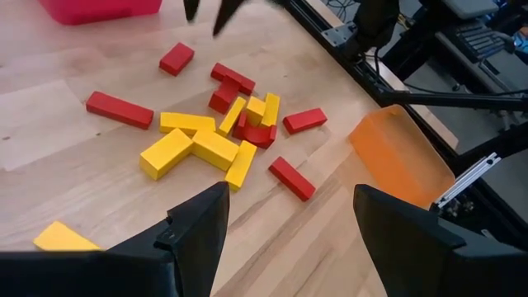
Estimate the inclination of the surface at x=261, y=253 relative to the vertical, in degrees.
roughly 90°
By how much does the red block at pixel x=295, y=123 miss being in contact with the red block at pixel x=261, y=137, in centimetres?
roughly 3.7 cm
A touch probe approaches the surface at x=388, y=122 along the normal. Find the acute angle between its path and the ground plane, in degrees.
roughly 84°
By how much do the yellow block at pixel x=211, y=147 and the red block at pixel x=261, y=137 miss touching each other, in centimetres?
roughly 4.2 cm
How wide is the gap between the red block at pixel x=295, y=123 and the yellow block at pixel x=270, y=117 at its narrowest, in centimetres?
roughly 1.5 cm
